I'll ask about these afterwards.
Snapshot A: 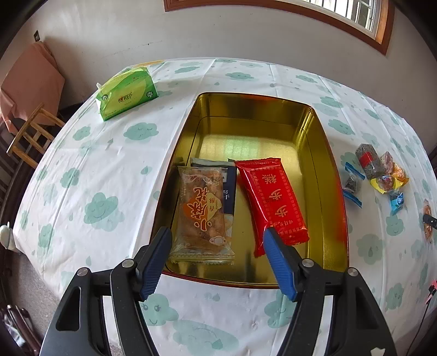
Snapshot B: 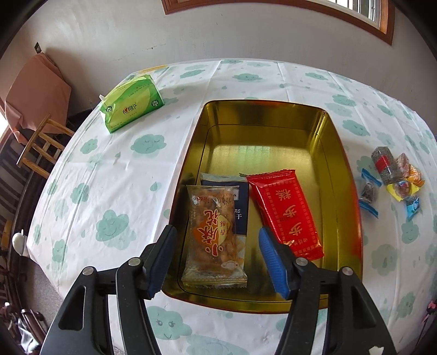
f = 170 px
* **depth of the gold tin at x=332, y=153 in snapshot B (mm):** 179
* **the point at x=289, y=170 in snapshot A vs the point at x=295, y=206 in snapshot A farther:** point at x=289, y=170 in snapshot A
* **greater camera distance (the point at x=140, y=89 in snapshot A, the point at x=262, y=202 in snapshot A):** point at x=140, y=89 in snapshot A
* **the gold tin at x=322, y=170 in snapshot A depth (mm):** 182
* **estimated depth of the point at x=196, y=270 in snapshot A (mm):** 155
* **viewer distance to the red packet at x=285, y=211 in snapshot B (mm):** 160
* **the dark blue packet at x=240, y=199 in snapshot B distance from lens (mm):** 174
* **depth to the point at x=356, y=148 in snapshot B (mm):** 204
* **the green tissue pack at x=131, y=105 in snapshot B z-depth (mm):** 274
